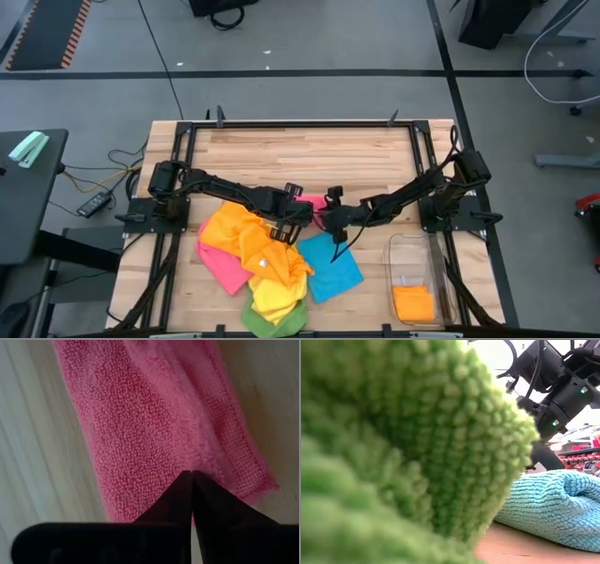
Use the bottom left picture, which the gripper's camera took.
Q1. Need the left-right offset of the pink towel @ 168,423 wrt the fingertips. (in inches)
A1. left by 0.6 in

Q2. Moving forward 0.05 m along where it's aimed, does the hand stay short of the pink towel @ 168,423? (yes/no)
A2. no

